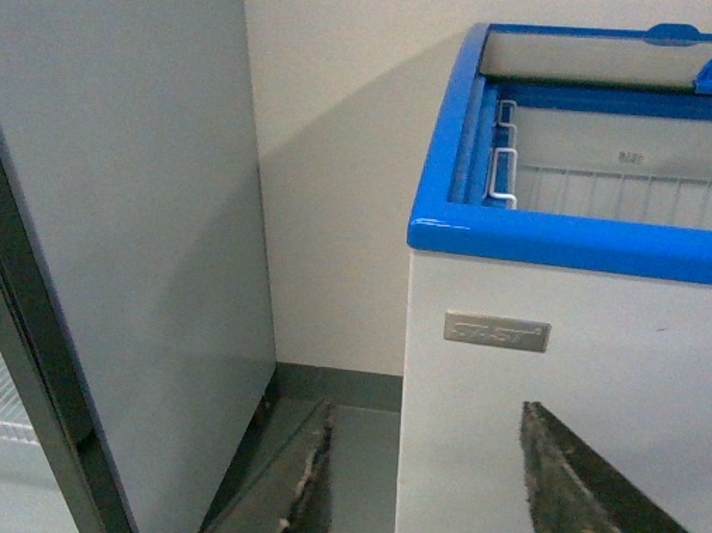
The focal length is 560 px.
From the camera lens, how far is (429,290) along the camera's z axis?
370 millimetres

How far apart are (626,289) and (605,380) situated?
74mm

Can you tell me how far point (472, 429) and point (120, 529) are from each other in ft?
1.570

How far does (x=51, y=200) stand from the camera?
1.624 ft

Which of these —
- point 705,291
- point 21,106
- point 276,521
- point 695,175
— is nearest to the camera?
point 276,521

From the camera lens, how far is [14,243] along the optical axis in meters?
0.464

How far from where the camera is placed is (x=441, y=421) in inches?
16.49

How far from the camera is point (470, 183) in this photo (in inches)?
16.55

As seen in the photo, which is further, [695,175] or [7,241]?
[695,175]

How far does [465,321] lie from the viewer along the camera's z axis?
0.375 metres

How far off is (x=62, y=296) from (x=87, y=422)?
145 millimetres

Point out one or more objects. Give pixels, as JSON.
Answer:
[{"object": "grey cabinet", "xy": [110, 239]}]

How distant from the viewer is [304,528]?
76 mm

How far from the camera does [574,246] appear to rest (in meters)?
0.329

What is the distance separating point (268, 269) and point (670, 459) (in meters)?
0.798

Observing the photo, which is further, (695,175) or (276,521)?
(695,175)

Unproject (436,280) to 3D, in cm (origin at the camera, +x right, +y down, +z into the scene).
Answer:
(5.3, 0.9, 36.6)

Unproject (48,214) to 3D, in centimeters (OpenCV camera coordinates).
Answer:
(-26.3, -4.4, 49.2)
